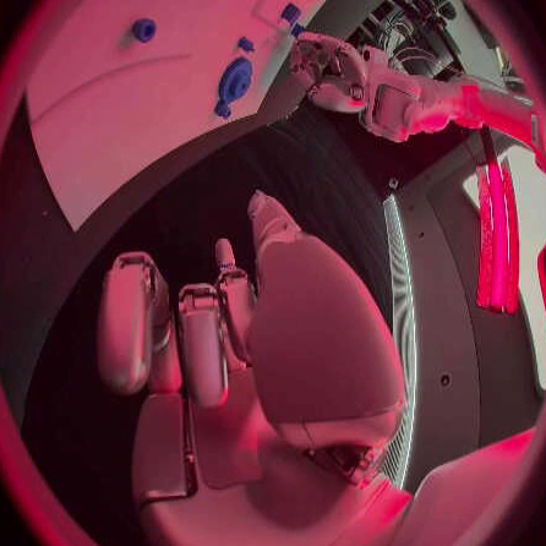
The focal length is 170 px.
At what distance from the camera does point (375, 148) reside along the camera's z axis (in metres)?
1.83

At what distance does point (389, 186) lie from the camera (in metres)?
2.08

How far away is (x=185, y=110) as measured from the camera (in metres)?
0.15

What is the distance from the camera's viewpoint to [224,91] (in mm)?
167

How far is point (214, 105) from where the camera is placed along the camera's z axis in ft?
0.62

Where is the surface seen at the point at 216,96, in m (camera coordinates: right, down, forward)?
(-0.081, -0.202, 0.174)

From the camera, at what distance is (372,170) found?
80.35 inches

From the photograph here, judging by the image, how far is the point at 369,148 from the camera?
6.127 ft

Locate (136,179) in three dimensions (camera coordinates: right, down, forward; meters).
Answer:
(-0.178, -0.097, 0.157)

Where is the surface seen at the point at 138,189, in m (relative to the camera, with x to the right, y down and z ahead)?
(-0.187, -0.093, 0.173)

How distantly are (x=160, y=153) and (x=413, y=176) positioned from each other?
117.95 inches

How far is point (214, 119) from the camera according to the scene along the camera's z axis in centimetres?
21.5

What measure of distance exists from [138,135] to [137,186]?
0.07 meters

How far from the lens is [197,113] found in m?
0.17

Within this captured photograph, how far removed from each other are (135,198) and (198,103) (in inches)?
5.43

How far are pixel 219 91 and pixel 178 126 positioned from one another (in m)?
0.07
